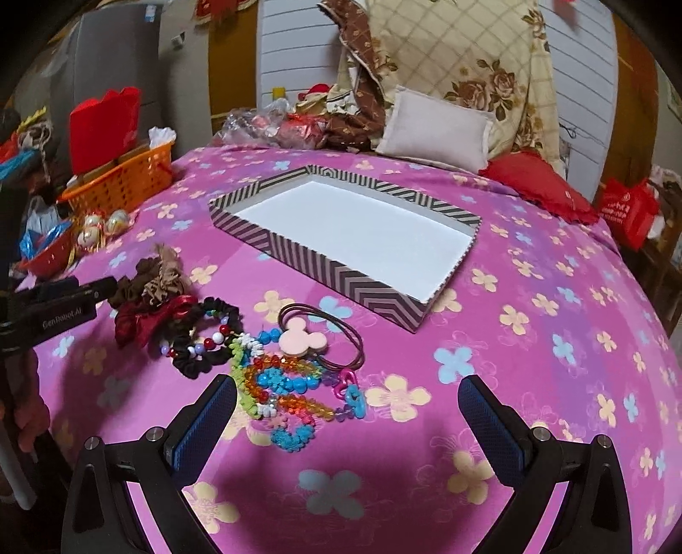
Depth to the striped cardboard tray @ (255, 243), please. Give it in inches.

11.6

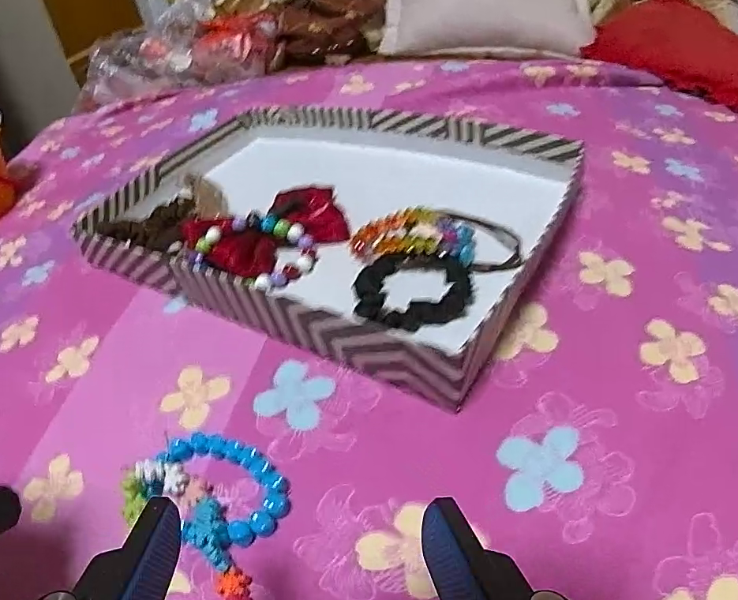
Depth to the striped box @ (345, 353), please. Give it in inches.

8.7

